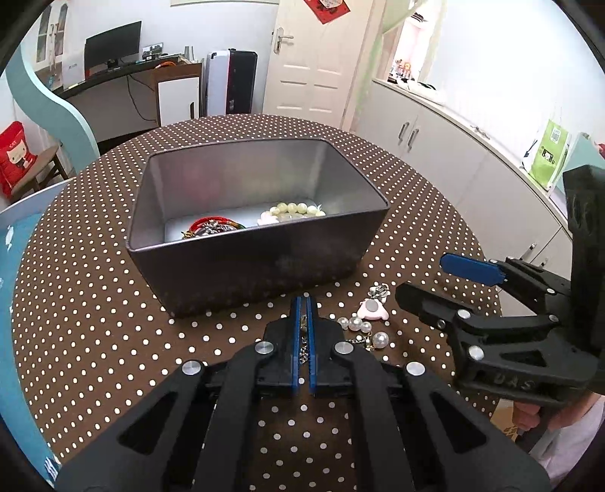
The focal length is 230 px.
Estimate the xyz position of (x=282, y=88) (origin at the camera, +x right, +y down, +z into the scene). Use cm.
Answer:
(-17.8, -138.6, 174.3)

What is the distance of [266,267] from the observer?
123 mm

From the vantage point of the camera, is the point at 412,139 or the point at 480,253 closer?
the point at 480,253

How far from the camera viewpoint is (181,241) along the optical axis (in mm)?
89

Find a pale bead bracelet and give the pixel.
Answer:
(295,210)

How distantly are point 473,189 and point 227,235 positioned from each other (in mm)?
929

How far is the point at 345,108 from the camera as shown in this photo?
6.824ft

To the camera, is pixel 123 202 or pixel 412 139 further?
pixel 412 139

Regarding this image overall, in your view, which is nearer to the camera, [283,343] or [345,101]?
[283,343]

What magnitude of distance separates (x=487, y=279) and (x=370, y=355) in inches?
5.61

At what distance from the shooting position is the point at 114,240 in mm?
157

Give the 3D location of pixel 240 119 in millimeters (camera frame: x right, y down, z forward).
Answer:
(-112, -226, 368)

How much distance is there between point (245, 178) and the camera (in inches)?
7.12

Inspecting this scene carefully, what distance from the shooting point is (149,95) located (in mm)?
1360

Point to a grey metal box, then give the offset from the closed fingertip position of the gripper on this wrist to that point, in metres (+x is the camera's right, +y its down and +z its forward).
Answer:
(246, 261), offset (-0.028, -0.026, -0.017)

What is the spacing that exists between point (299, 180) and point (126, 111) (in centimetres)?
222.4

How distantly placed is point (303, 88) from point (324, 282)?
7.167ft

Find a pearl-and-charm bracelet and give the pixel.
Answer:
[355, 323]

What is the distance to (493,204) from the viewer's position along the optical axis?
0.620 meters

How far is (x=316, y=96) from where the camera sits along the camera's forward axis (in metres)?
1.890

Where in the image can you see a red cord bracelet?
(212, 226)
